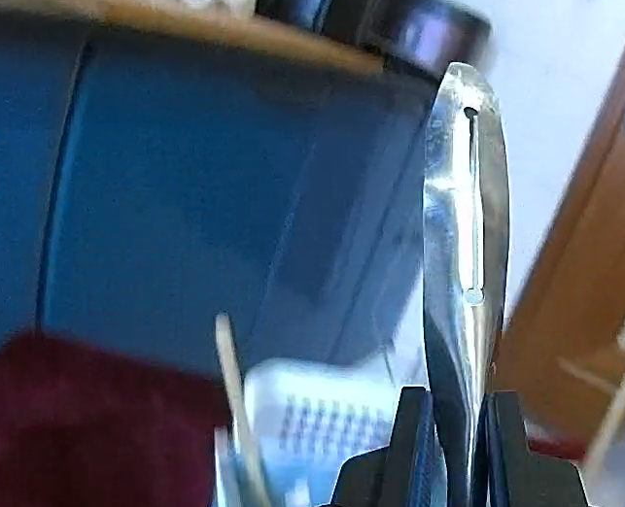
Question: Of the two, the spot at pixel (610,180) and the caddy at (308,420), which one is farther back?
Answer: The spot at pixel (610,180)

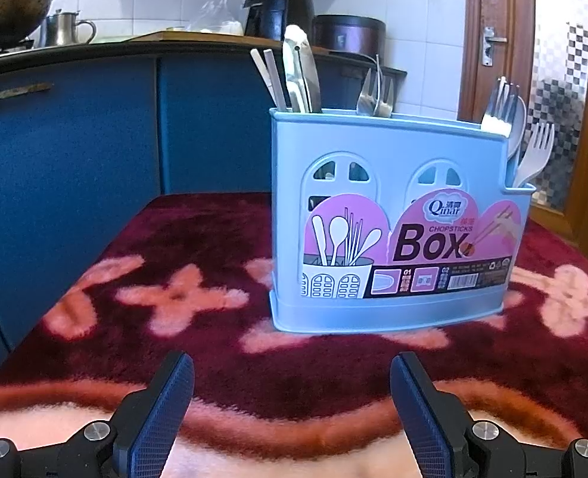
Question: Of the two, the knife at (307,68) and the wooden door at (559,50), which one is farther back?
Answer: The wooden door

